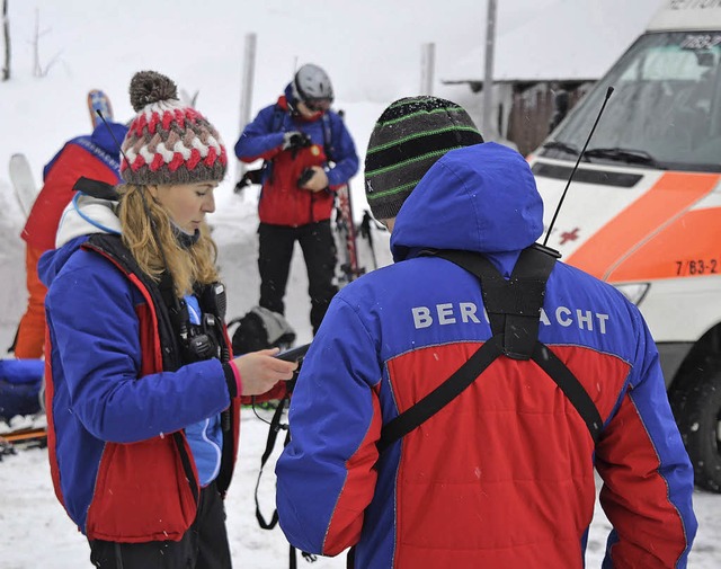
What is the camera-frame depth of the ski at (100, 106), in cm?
637.9
